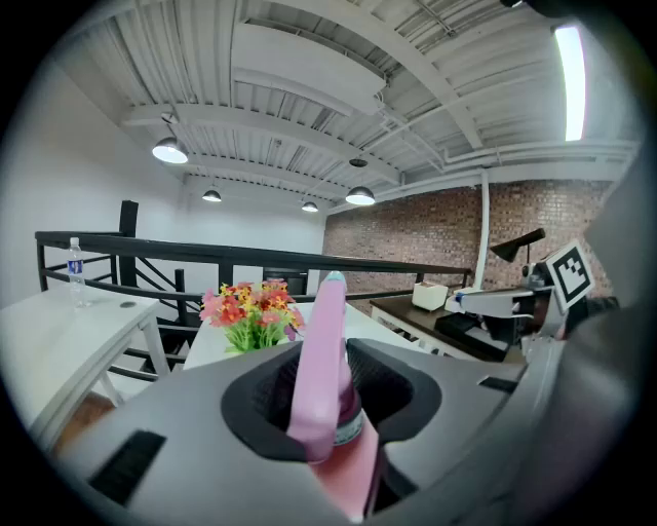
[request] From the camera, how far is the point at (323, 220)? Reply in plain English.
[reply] About 19.3 ft.
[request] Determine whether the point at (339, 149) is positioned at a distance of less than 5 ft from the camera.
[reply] no
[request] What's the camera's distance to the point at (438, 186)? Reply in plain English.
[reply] Depth: 7.9 ft.
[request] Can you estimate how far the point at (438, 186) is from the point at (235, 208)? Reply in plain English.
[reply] Just about 17.7 ft.
